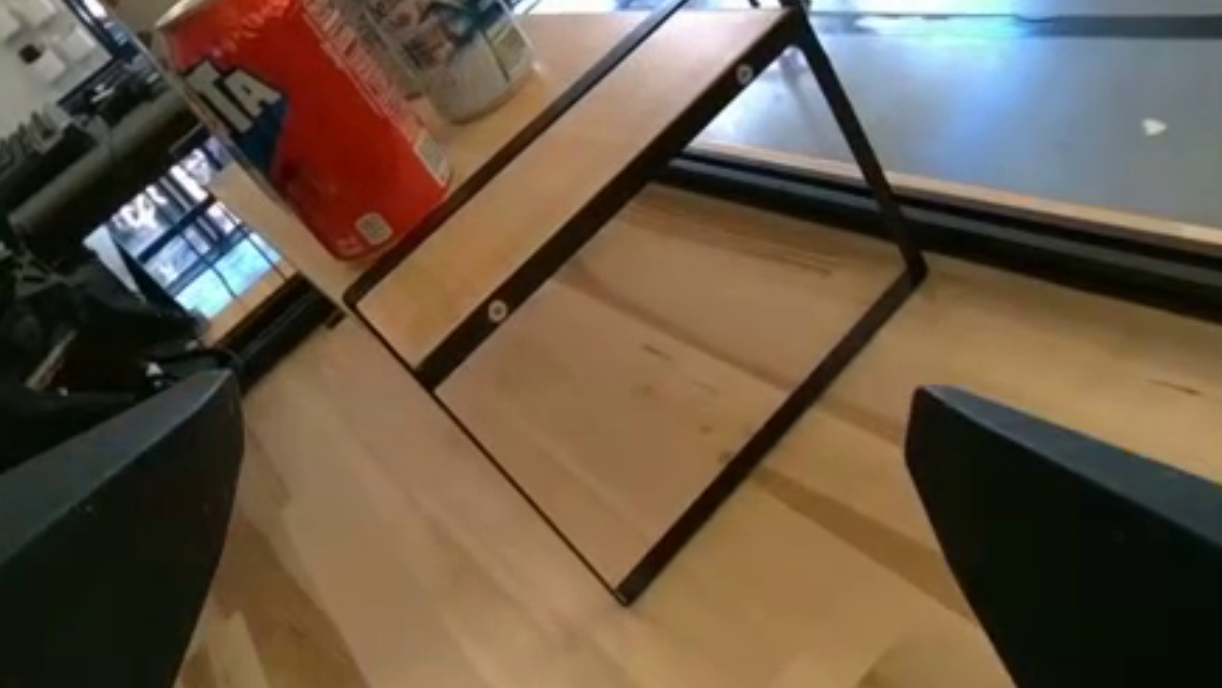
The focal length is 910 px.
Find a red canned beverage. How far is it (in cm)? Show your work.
Position in the image: (290, 91)
Opposite edges: (239, 162), (369, 55)
Span in the image = sqrt((369 - 239)^2 + (162 - 55)^2) = 168 px
Physical span: about 6.6 cm
Depth = focal length * physical span / span in the image = 910 * 6.6 / 168 = 35.8 cm
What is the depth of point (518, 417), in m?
0.499
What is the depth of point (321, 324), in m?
0.727
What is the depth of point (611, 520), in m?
0.407
